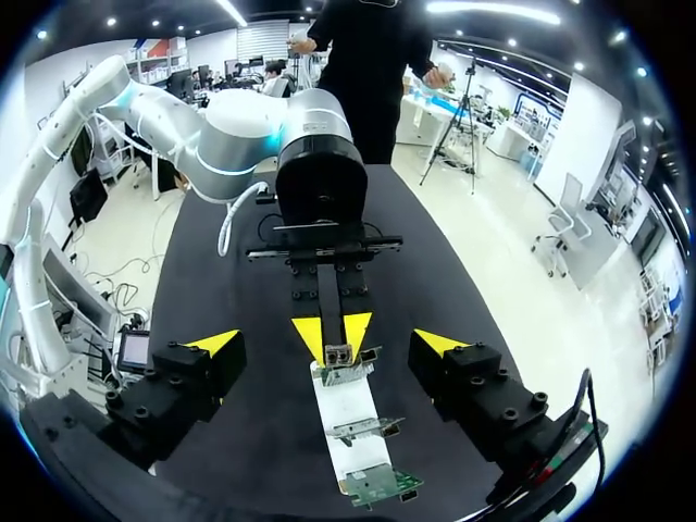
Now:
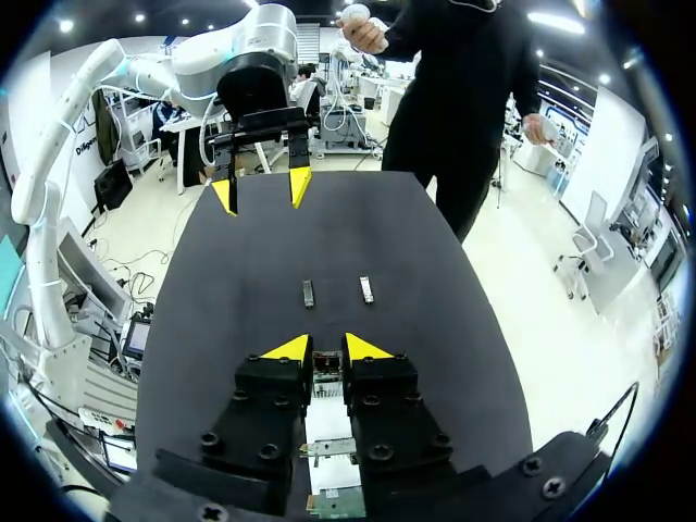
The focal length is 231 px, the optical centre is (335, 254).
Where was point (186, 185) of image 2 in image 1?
[161, 190]
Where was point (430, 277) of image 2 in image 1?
[418, 265]
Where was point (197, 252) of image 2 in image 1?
[189, 258]
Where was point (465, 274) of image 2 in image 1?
[450, 260]
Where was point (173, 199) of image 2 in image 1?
[149, 206]
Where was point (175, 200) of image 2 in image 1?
[152, 207]
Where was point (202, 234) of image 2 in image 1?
[192, 239]
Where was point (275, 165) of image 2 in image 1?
hidden
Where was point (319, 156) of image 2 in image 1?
hidden
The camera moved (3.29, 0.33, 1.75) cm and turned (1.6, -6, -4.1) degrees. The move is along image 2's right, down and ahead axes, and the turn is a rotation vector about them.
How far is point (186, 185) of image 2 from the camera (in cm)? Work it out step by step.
Same point in image 1: (161, 190)
Lens distortion: too large to triangulate
Depth: about 206.4 cm
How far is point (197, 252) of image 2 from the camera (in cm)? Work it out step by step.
Same point in image 1: (189, 258)
Lens distortion: too large to triangulate
Depth: about 45.2 cm
